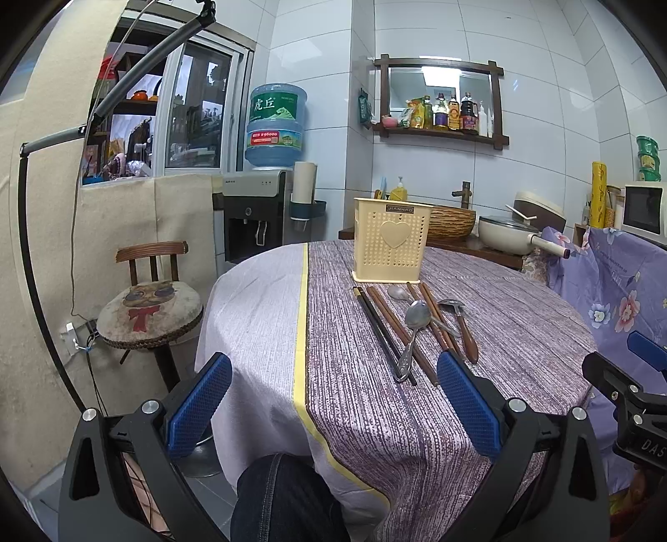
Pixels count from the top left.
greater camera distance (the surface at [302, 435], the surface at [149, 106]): surface at [149, 106]
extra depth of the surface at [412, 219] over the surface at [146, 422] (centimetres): 38.5
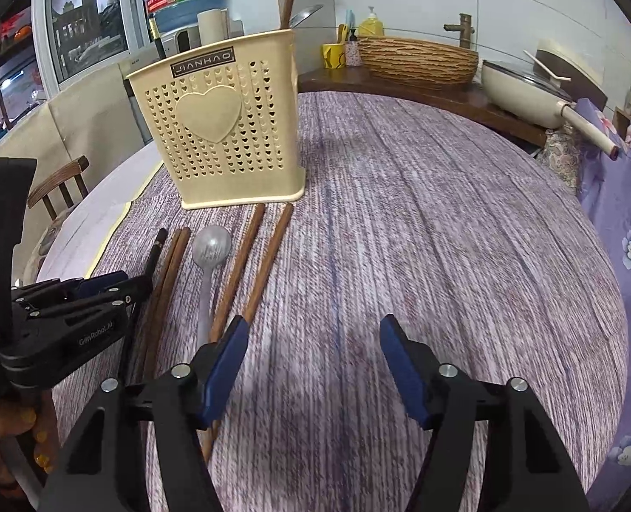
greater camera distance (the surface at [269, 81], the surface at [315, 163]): surface at [315, 163]
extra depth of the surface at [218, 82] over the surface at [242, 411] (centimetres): 2.9
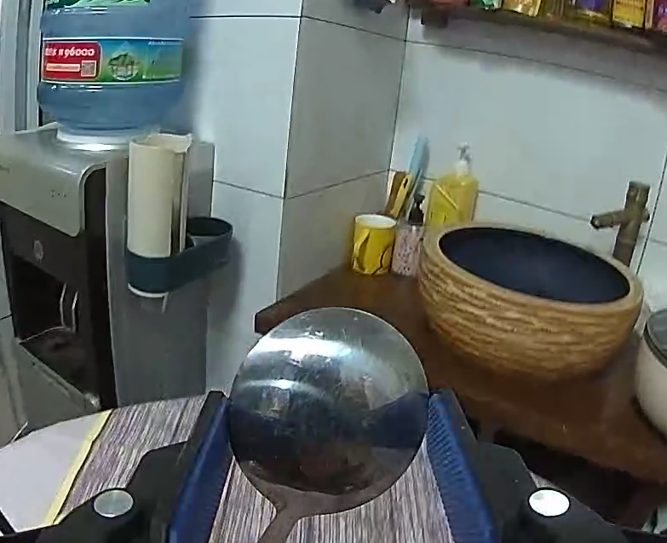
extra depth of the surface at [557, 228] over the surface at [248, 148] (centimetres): 15.4
